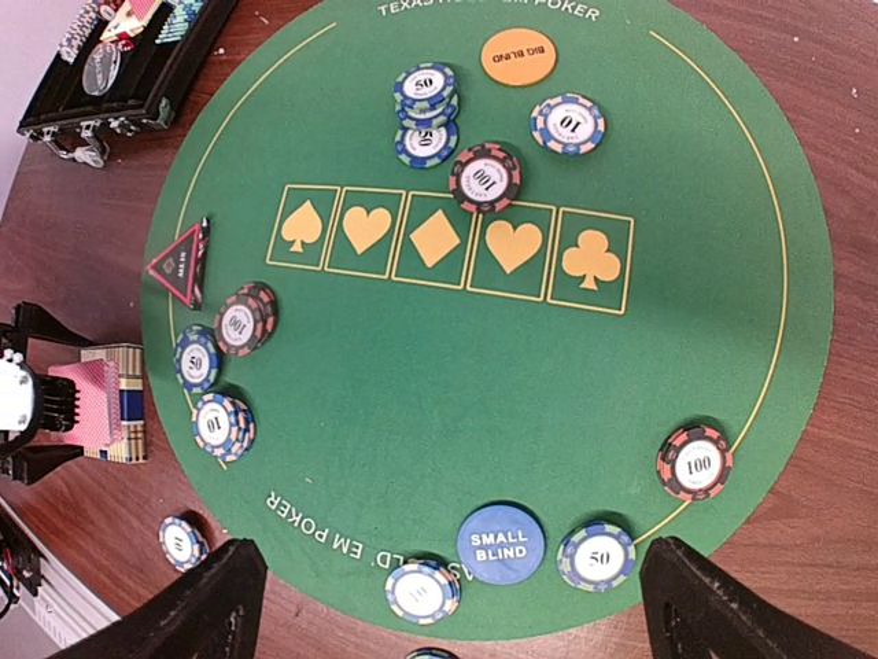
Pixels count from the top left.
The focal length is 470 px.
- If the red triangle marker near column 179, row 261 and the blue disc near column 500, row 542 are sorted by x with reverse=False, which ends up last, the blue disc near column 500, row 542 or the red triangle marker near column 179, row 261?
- The blue disc
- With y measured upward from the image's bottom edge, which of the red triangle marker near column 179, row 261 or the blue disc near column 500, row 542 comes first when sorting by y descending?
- The red triangle marker
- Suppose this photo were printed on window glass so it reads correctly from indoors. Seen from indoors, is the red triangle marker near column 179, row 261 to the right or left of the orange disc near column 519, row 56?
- Left
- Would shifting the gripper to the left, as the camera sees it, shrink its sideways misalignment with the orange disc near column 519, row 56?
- No
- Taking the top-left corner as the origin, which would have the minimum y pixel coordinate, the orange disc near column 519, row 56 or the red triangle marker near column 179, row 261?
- The orange disc
